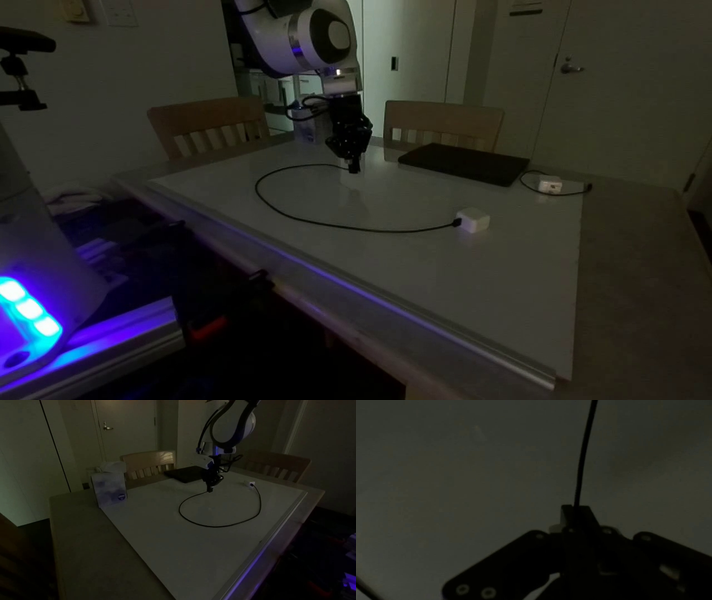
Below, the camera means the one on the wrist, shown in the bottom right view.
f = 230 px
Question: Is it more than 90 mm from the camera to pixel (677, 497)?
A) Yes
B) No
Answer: A) Yes

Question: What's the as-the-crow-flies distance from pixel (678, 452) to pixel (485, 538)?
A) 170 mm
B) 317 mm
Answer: A) 170 mm

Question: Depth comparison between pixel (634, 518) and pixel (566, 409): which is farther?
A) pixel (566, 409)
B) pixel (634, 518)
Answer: B) pixel (634, 518)

